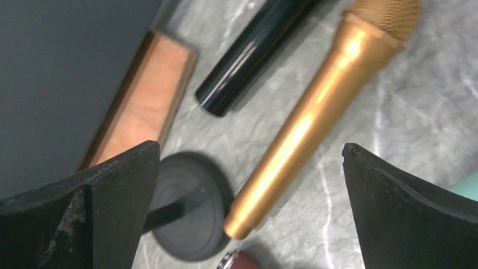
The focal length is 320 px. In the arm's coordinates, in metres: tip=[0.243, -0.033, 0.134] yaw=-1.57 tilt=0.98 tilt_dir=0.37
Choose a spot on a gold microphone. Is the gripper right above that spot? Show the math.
Gold microphone: at (319, 108)
Spot straight below the gripper: (319, 133)
Gap right in the image ~ 0.002 m
Gap up in the image ~ 0.018 m
Image right, in the arm's axes = (cos(yaw), sin(yaw)) = (cos(-1.57), sin(-1.57)) = (0.001, -1.000)
Image up, in the arm's axes = (-sin(yaw), cos(yaw)) = (1.000, 0.001)
Move = gap right * image right + gap up * image up = 0.002 * (0.001, -1.000) + 0.018 * (1.000, 0.001) = (0.018, -0.002) m
Target = tip + move = (0.243, -0.033) + (0.018, -0.002) = (0.261, -0.035) m
Distance to move = sqrt(0.018**2 + (-0.002)**2) = 0.018 m
Lined up (within 0.02 m)? 0.018 < 0.02, so yes
